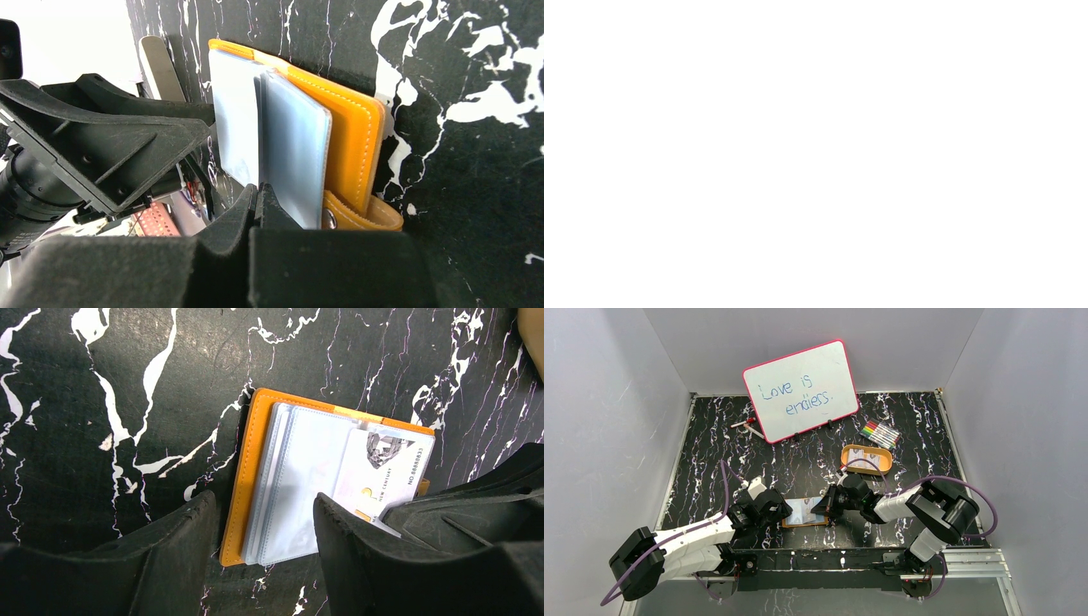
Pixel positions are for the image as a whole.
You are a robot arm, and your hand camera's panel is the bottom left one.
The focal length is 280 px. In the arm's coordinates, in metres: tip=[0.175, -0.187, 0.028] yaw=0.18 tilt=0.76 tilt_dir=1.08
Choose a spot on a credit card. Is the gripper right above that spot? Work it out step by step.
Credit card: at (384, 475)
Spot straight below the gripper: (257, 494)
Gap right in the image ≈ 0.086 m
Gap up in the image ≈ 0.002 m
Image right, in the arm's axes = (cos(yaw), sin(yaw)) = (cos(0.18), sin(0.18)) = (0.984, 0.179)
Image up, in the arm's axes = (-sin(yaw), cos(yaw)) = (-0.179, 0.984)
Move = gap right * image right + gap up * image up = 0.086 * (0.984, 0.179) + 0.002 * (-0.179, 0.984) = (0.084, 0.017) m
Goal = tip + move = (0.175, -0.187) + (0.084, 0.017) = (0.259, -0.170) m
Distance to move = sqrt(0.084^2 + 0.017^2) = 0.086 m
Lined up (within 0.02 m)? 0.086 >= 0.02, so no
